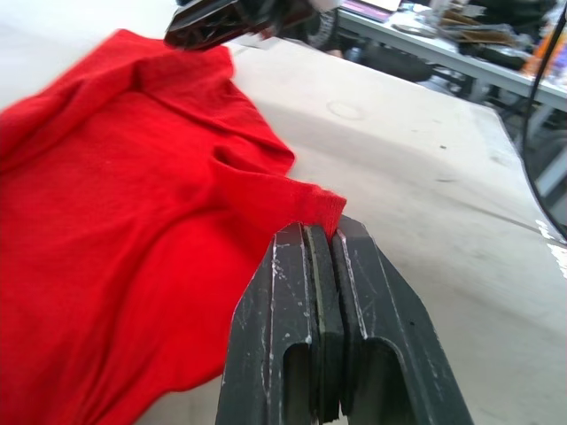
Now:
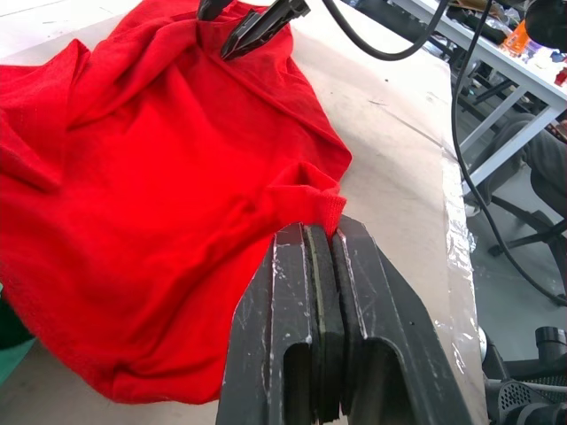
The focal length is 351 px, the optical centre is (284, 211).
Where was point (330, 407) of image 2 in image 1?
on the gripper
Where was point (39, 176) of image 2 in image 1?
out of view
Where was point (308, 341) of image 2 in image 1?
on the gripper
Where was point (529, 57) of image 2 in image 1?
[555, 77]
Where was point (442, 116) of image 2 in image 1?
[517, 178]
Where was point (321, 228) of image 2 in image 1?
on the gripper
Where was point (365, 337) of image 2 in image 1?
on the gripper
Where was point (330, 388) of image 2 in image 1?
on the gripper
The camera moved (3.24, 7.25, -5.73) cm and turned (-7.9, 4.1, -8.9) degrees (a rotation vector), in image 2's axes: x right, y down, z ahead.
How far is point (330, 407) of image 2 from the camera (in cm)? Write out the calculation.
Same point in image 1: it moves with the camera, so can't triangulate
Depth: about 6.2 cm
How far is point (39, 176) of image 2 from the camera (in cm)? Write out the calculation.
Same point in image 1: out of view, so can't triangulate
Depth: about 15.6 cm
